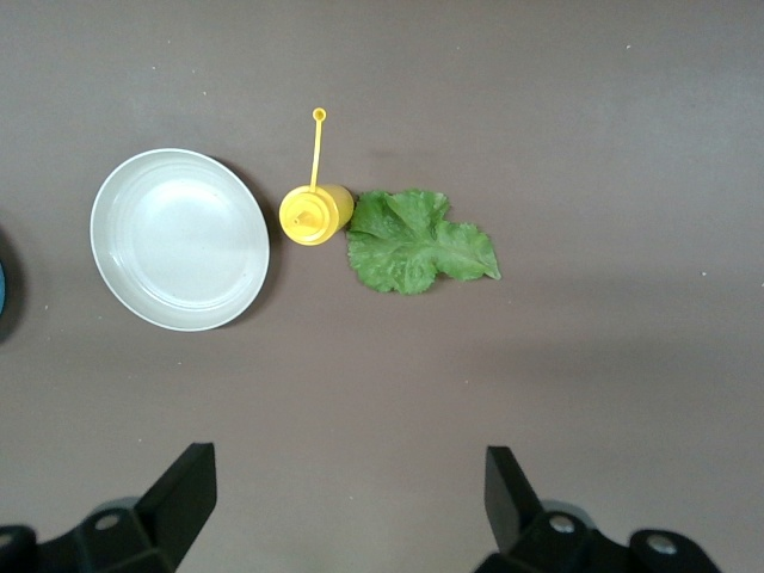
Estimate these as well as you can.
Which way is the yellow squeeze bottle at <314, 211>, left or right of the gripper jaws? Left.
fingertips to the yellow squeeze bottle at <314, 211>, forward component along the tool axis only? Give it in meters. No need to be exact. 0.20 m.
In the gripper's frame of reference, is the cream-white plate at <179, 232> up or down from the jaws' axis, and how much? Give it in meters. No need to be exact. Up 0.08 m.
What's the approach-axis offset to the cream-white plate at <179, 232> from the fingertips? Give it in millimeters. 362 mm.
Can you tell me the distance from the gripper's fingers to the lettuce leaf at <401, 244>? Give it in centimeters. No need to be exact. 35 cm.
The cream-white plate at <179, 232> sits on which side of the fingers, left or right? Left.
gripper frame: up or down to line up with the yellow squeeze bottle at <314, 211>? Up.
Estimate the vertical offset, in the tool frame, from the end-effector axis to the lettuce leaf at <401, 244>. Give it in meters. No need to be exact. Up 0.07 m.
